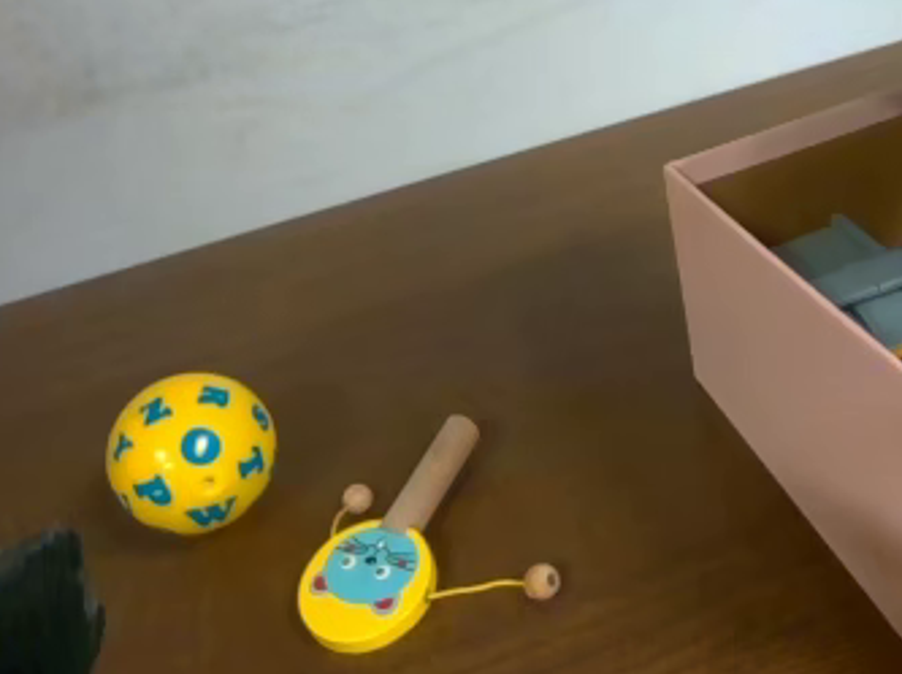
- If a tape measure were stretched from the one-eyed yellow ball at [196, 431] to the wooden handle, which way would it unroll in the image, left or right?
A) left B) right
- B
- If the arm adds an item to the left end of the row formed by the wooden handle and the one-eyed yellow ball, which one does it go next to, the wooden handle or the one-eyed yellow ball?
A) the one-eyed yellow ball B) the wooden handle
- A
